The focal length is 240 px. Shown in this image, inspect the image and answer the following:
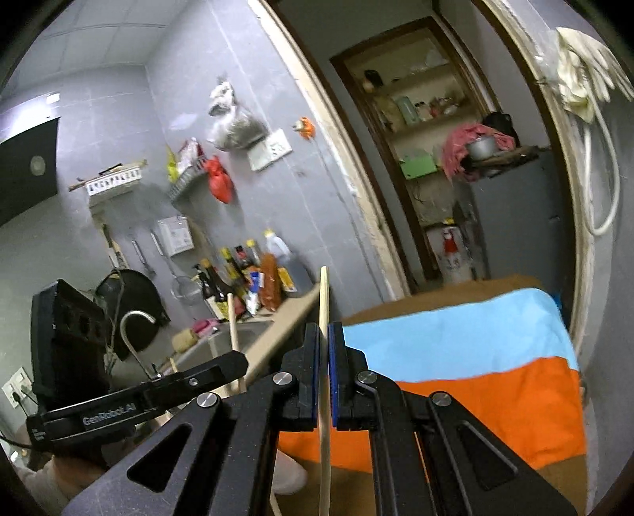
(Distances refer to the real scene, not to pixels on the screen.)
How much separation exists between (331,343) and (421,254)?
2029 millimetres

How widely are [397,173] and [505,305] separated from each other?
1638 mm

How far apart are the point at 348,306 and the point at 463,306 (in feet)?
1.774

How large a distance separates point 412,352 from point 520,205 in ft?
2.951

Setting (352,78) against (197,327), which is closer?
(197,327)

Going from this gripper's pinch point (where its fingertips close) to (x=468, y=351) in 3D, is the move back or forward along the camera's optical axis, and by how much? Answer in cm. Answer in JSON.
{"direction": "forward", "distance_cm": 17.4}

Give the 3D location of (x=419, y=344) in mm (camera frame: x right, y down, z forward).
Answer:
(170, 129, 371)

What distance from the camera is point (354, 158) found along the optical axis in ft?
2.259

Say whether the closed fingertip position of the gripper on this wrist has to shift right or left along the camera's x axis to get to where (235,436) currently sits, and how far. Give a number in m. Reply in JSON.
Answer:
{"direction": "left", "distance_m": 0.023}

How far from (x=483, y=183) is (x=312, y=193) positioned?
0.708 metres

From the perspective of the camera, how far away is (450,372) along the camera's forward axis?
0.957 ft

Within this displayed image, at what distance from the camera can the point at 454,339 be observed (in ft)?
1.106

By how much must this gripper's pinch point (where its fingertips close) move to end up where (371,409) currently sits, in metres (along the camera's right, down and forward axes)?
(0.016, 0.009, -0.062)

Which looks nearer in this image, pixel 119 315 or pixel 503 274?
pixel 119 315

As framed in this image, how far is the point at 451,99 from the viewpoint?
4.362ft

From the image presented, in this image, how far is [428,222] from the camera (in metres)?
1.828

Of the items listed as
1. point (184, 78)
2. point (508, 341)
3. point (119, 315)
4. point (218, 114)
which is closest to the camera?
point (508, 341)

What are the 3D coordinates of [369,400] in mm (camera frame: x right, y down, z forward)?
(17, 44, 71)

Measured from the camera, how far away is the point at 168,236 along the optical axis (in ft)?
2.822

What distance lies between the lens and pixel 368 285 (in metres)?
0.827

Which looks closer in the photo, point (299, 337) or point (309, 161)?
point (309, 161)

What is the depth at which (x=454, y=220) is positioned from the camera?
1.513m

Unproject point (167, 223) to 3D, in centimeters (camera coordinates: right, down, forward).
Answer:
(-62.8, -18.2, 86.4)

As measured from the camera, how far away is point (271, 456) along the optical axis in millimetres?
51

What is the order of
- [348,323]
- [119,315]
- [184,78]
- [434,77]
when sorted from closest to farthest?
[348,323], [119,315], [184,78], [434,77]

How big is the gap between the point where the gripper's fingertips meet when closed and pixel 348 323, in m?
0.422

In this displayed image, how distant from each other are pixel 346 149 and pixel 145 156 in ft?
3.076
